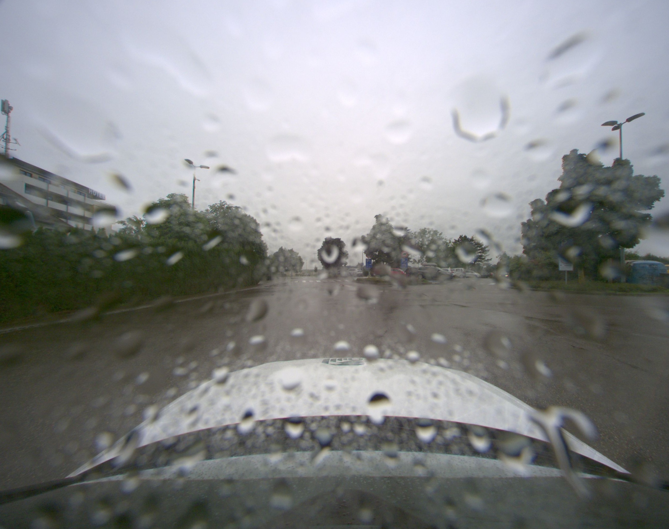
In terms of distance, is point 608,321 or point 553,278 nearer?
point 608,321

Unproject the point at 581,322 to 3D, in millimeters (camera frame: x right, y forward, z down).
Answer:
(6082, 6292, 1478)

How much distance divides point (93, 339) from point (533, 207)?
23.4 metres

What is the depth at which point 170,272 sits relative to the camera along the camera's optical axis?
1272 cm

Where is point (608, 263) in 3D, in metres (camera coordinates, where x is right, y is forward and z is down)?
(17.23, 16.03, 0.01)

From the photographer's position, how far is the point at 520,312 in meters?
7.75

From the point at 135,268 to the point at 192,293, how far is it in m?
3.75

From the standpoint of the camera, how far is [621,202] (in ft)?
39.4

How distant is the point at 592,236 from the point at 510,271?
242 inches

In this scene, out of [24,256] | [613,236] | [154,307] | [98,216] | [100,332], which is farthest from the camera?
[98,216]

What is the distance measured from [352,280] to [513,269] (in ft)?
46.6

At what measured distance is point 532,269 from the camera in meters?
18.3

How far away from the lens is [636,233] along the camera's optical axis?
11756 mm

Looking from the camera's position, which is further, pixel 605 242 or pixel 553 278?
pixel 553 278

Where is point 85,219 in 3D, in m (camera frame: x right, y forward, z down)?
(-56.68, 56.01, -9.48)

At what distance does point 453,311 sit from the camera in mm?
8012

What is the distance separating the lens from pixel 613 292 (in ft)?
39.5

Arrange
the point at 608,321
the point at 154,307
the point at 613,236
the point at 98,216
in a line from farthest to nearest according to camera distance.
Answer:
1. the point at 98,216
2. the point at 613,236
3. the point at 154,307
4. the point at 608,321

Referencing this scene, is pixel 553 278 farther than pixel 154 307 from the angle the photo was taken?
Yes

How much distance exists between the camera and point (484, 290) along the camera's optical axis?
1544 centimetres

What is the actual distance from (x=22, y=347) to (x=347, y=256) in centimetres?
3929

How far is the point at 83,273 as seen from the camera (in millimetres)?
8897

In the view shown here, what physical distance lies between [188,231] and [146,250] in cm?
594
